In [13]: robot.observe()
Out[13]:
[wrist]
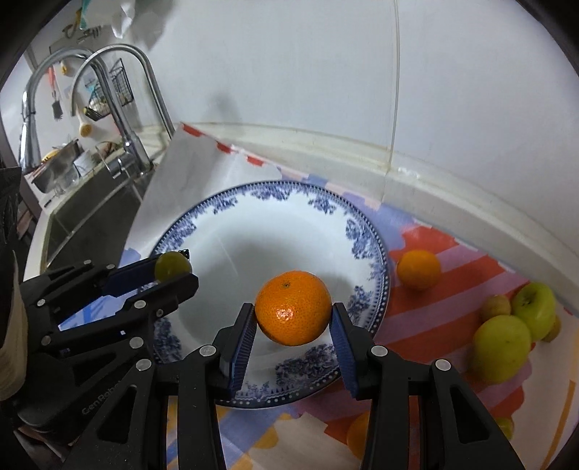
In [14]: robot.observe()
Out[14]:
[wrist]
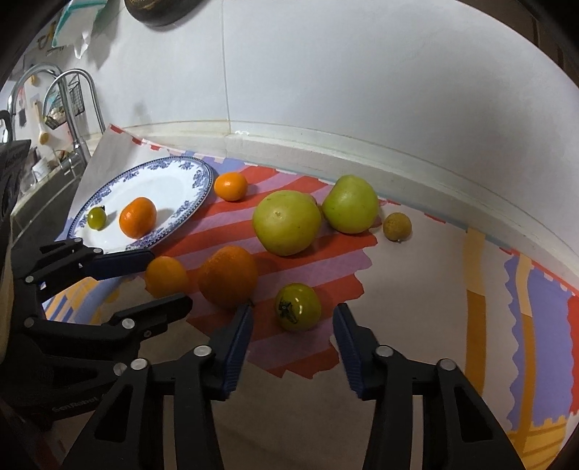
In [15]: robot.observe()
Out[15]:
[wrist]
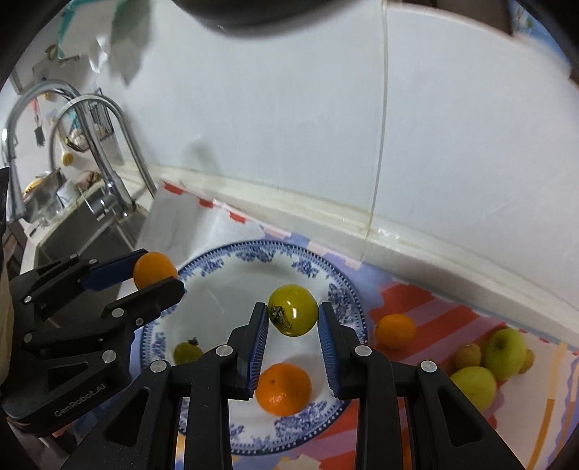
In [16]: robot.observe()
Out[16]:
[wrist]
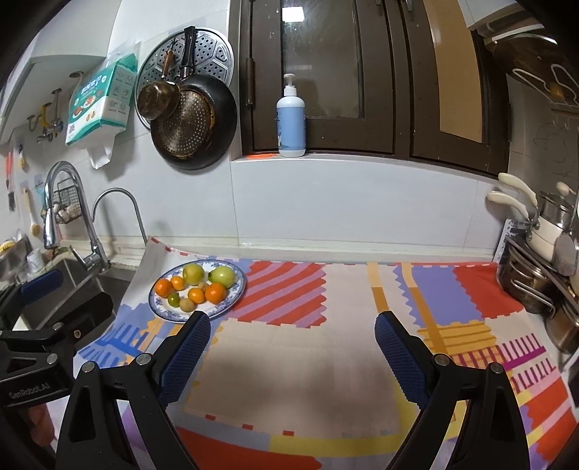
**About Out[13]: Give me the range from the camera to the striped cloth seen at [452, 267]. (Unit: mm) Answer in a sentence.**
Measured from the camera, the striped cloth seen at [452, 267] is 158 mm away.

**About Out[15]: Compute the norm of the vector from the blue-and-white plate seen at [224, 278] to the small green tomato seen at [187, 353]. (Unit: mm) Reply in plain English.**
Straight-line distance, the blue-and-white plate seen at [224, 278] to the small green tomato seen at [187, 353]: 95 mm.

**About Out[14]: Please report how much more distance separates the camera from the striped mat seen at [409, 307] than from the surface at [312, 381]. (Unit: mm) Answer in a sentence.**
The front-to-back separation from the surface at [312, 381] back to the striped mat seen at [409, 307] is 31 mm.

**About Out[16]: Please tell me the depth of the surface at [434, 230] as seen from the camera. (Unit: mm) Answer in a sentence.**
The z-distance from the camera to the surface at [434, 230] is 460 mm.

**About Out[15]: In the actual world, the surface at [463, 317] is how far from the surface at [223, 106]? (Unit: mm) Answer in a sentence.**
Taking depth into account, the surface at [463, 317] and the surface at [223, 106] are 334 mm apart.

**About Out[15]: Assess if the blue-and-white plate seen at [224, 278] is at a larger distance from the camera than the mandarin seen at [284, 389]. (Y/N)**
Y

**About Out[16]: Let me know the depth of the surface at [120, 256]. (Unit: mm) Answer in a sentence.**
Measured from the camera, the surface at [120, 256] is 593 mm away.

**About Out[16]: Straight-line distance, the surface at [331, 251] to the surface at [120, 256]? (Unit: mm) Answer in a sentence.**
The vector from the surface at [331, 251] to the surface at [120, 256] has a length of 675 mm.

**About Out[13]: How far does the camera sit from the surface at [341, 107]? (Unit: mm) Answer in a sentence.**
The depth of the surface at [341, 107] is 174 mm.

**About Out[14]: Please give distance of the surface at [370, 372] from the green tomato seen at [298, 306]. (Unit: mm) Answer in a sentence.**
The actual distance between the surface at [370, 372] and the green tomato seen at [298, 306] is close to 62 mm.

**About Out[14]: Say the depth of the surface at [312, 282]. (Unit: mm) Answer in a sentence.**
The camera depth at the surface at [312, 282] is 163 mm.

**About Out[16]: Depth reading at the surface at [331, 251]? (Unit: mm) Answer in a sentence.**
The distance between the camera and the surface at [331, 251] comes out to 507 mm.

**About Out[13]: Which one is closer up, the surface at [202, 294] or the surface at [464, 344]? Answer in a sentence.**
The surface at [202, 294] and the surface at [464, 344] differ in depth, and the closer of them is the surface at [464, 344].

